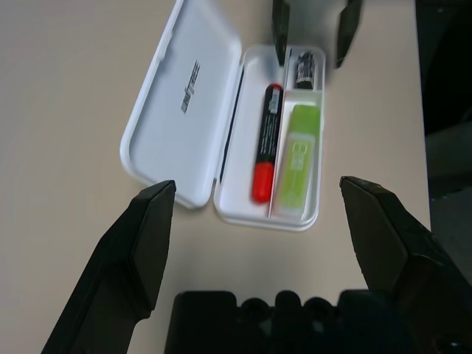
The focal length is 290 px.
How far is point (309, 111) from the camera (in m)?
0.275
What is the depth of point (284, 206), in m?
0.245
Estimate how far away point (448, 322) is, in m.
0.067
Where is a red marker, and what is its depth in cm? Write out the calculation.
Location: (264, 169)
Edges: (259, 141), (276, 144)
Span in the image = √((276 − 259)² + (144 − 141)²) = 17 px
Real span ≈ 1.6 cm
Distance = focal length × real span / span in the image = 290 × 1.6 / 17 = 27.3 cm
